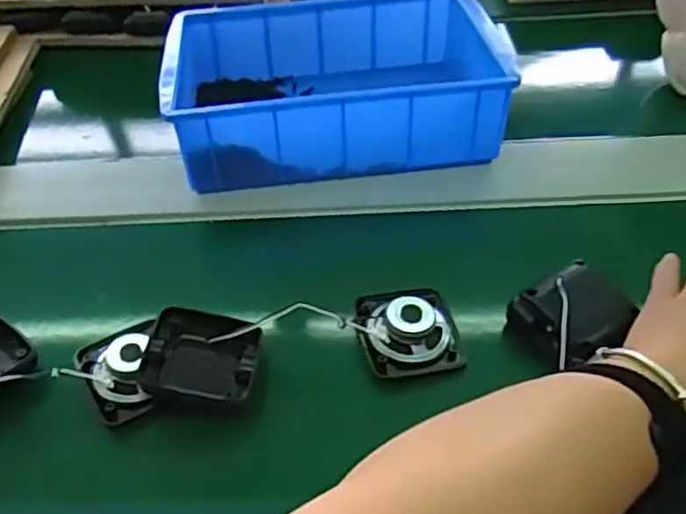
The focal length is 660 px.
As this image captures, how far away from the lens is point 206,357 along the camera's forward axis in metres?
0.445

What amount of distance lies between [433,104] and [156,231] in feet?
0.952

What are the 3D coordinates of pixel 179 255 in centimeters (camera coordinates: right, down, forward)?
(-16.5, -0.1, 66.1)

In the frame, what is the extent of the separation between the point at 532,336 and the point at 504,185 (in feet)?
1.142

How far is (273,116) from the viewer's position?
1.745 ft

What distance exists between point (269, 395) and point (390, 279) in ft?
1.099

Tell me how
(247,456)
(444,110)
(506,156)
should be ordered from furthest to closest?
(506,156), (444,110), (247,456)

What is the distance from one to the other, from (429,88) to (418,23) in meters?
0.183

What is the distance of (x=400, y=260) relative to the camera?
0.744m

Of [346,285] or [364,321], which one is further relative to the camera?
[346,285]

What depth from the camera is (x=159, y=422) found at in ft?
1.420

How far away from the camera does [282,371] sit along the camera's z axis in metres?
0.437

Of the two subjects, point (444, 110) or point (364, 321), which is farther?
point (444, 110)

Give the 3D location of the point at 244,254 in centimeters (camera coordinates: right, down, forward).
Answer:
(-10.5, -0.2, 70.2)

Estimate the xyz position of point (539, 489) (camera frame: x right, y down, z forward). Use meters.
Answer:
(0.075, 0.090, 0.261)

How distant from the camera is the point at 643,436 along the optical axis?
0.981 ft

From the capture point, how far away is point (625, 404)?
0.992ft

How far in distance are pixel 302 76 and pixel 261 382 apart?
1.298 ft

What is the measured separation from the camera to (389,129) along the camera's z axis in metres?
0.555

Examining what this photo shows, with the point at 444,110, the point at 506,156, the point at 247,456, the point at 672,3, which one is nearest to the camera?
the point at 247,456

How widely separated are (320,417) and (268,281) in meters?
0.305

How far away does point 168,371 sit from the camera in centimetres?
43.0
